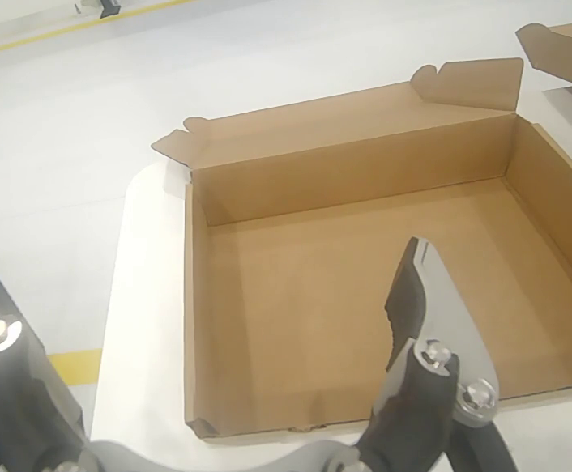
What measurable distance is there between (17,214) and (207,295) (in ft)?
5.178

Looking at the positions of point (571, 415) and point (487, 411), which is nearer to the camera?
point (487, 411)

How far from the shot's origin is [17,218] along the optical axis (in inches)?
57.68

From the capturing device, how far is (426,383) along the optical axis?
0.080 meters

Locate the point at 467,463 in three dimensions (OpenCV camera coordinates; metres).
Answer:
(0.035, 0.045, 0.081)

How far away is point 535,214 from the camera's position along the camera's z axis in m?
0.381

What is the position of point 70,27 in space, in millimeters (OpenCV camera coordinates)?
(-1596, -1570, 2606)

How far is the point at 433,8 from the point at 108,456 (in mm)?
2508

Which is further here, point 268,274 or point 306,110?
point 306,110

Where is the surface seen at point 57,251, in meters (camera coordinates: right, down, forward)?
(-0.864, 0.061, 1.352)

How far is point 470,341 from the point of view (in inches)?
3.79

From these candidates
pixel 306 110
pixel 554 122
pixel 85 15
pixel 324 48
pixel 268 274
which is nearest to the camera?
pixel 268 274

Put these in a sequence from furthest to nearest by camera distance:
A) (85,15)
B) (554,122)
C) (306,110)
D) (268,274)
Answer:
1. (85,15)
2. (306,110)
3. (554,122)
4. (268,274)

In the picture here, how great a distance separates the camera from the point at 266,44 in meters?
2.067

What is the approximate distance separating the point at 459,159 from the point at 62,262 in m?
1.361

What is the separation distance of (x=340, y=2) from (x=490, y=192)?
2.292 metres

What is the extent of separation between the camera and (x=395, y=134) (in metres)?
0.379

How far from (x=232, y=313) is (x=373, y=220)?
0.167m

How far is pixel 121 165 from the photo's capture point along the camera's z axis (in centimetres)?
160.4

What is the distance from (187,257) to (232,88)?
172.4 cm

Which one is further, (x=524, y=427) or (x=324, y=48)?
(x=324, y=48)

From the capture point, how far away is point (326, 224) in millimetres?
400

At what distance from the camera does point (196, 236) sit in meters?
0.337
